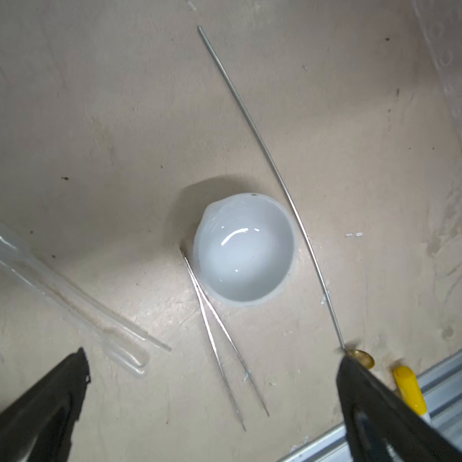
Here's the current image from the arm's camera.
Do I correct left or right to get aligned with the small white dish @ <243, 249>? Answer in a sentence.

Pretty sure it's right.

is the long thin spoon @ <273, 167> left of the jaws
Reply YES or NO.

NO

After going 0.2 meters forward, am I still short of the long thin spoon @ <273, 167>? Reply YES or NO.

NO

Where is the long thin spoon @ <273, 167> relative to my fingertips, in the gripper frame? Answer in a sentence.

It's 0.044 meters to the right, 0.041 meters up and 0.110 meters forward in the gripper's frame.

